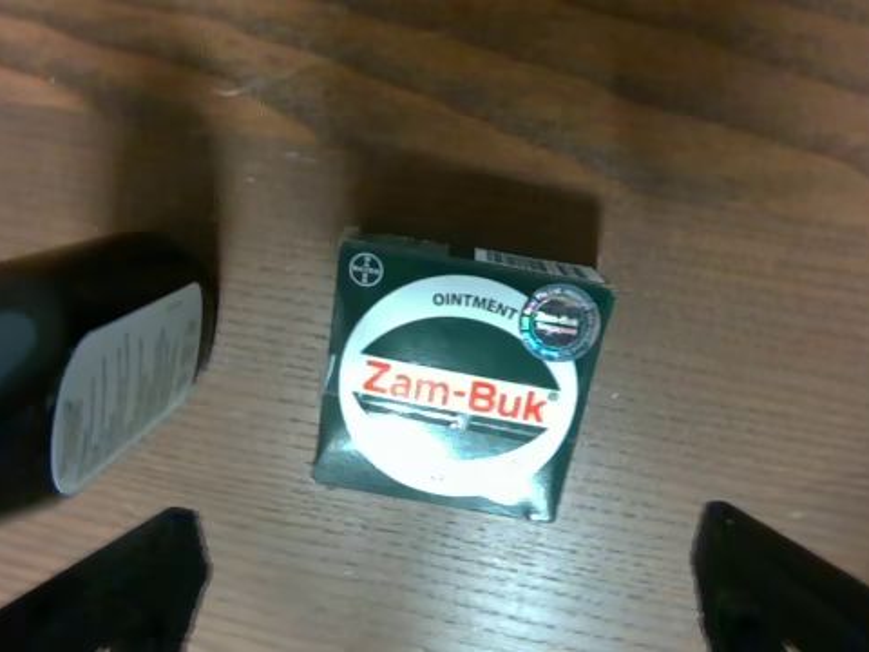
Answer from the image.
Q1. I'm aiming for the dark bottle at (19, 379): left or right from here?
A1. Left, no doubt.

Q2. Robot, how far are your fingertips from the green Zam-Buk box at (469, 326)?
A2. My estimate: 5.1 centimeters.

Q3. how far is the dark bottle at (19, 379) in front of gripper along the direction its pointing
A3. Approx. 1.3 centimeters.

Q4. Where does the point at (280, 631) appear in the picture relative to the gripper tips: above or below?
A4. In the picture, the point at (280, 631) is below the gripper tips.

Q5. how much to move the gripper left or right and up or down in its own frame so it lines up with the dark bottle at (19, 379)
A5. Move the gripper 6.9 centimeters left and 2.2 centimeters up.

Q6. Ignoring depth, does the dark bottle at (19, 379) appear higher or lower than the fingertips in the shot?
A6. In the shot, the dark bottle at (19, 379) appears higher than the fingertips.

